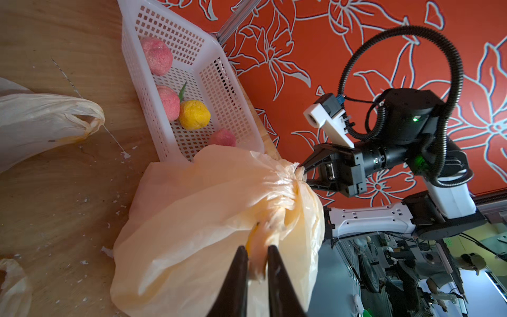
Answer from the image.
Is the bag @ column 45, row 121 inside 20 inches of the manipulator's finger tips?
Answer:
Yes.
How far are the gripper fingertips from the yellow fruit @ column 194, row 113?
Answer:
Approximately 13.6 inches.
